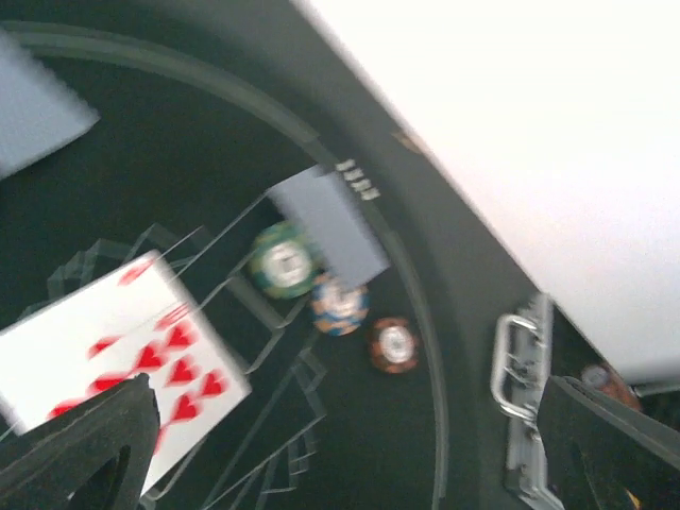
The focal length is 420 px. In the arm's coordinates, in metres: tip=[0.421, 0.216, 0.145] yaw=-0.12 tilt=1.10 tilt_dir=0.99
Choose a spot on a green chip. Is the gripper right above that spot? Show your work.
Green chip: at (282, 262)
Spot straight below the gripper: (151, 431)
Error right in the picture ≈ 0.051 m
Error up in the picture ≈ 0.095 m
Picture right, in the arm's axes = (cos(yaw), sin(yaw)) = (cos(-0.12), sin(-0.12)) = (0.993, -0.120)
Picture up, in the arm's axes = (-sin(yaw), cos(yaw)) = (0.120, 0.993)
Move = error right * picture right + error up * picture up = 0.051 * (0.993, -0.120) + 0.095 * (0.120, 0.993) = (0.062, 0.088) m
Goal = tip + move = (0.421, 0.216) + (0.062, 0.088) = (0.483, 0.304) m
Distance to move = sqrt(0.062^2 + 0.088^2) = 0.108 m
Lined up (within 0.02 m)? 0.108 >= 0.02, so no
